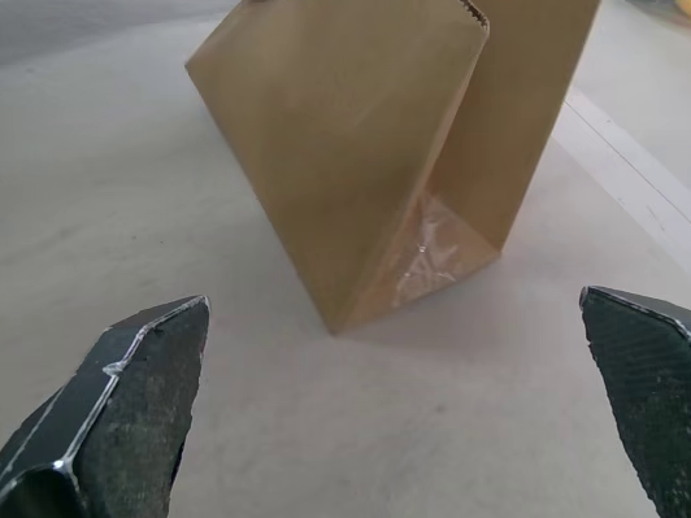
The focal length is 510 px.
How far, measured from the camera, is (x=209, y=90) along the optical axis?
292 millimetres

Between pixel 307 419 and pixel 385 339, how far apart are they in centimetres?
5.1

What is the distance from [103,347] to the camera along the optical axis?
7.2 centimetres

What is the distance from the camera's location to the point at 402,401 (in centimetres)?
21.7

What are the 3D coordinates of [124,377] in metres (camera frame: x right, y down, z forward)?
(-0.029, 0.016, 0.068)

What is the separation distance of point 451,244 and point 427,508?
0.401 ft

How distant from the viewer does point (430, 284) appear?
0.812 feet

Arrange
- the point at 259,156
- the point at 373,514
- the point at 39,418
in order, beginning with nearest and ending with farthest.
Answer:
the point at 39,418 < the point at 373,514 < the point at 259,156

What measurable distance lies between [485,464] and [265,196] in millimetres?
158

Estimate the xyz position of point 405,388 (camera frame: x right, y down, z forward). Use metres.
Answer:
(0.026, 0.056, 0.221)

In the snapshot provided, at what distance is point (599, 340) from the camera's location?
0.319 feet

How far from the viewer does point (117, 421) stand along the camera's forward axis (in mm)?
65

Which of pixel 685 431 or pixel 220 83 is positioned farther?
pixel 220 83

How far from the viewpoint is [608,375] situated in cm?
9.4

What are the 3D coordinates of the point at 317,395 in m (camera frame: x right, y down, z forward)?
(-0.012, 0.057, 0.216)

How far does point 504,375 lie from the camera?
22.8cm

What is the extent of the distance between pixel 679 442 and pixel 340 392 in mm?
157

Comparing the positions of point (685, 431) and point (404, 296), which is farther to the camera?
point (404, 296)

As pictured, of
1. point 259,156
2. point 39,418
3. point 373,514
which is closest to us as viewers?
point 39,418

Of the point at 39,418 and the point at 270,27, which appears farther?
the point at 270,27

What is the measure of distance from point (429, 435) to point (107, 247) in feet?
0.59

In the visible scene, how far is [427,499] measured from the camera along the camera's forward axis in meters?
0.19

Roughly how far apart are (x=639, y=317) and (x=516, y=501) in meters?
0.14
